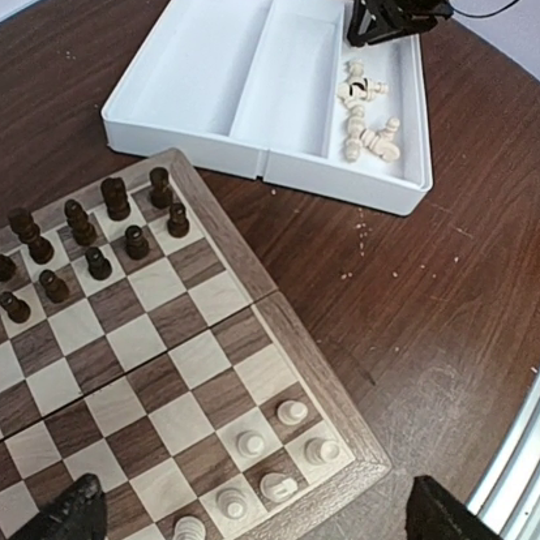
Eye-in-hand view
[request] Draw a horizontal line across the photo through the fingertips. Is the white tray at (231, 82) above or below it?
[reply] In the photo, the white tray at (231, 82) is above the fingertips.
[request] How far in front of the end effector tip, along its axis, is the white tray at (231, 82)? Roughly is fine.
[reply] Estimated 15 in.
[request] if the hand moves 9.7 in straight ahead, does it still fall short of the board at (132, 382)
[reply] no
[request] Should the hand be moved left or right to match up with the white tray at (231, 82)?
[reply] The answer is left.
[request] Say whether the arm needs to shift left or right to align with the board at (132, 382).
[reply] Pretty sure it's left.
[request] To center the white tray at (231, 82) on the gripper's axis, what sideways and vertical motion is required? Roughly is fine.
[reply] Go 1 in to the left and 4 in up.
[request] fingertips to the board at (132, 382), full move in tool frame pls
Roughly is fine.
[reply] Measured from the fingertips in the gripper's own frame, the board at (132, 382) lies 3 in to the left, 3 in down and 6 in forward.
